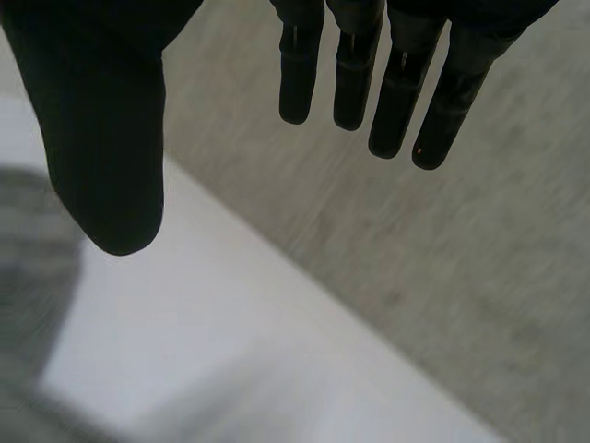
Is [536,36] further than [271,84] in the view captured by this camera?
No

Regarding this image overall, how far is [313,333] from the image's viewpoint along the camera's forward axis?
1.832 feet

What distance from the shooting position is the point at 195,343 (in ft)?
1.390

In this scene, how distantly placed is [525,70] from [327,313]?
489 millimetres

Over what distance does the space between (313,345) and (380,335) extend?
0.170m

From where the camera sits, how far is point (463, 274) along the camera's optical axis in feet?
1.929

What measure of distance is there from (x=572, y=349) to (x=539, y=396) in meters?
0.089

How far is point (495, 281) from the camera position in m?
0.568

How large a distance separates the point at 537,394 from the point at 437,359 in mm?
146

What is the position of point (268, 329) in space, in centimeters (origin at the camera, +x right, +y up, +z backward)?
(-3.2, -15.7, -51.3)

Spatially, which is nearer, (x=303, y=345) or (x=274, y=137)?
(x=303, y=345)

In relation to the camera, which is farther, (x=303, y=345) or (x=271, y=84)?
(x=271, y=84)

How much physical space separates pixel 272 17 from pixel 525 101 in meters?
0.488

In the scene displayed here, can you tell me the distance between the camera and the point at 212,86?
796 millimetres

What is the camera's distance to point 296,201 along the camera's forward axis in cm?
71.7

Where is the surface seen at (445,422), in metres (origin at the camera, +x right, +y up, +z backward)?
(0.229, -0.303, -0.535)

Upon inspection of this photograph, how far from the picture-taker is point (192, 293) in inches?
19.39

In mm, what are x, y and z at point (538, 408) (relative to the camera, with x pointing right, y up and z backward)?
(377, -289, -548)

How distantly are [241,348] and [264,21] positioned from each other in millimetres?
628

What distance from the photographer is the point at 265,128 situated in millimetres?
740

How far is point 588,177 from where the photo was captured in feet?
1.675
